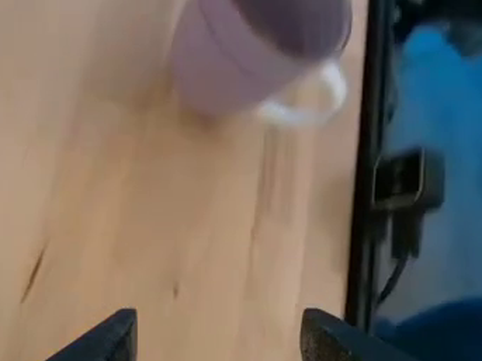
Suppose a depth sensor read the handle as exactly as far away as the red-lined mug, and the reading for the red-lined mug was accurate. Was the reading for the handle too low or too high? Return JSON. -> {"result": "too low"}
Would a stick that only spans the distance from the camera to the red-lined mug be long enough to touch the handle from the camera? Return JSON. -> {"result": "no"}
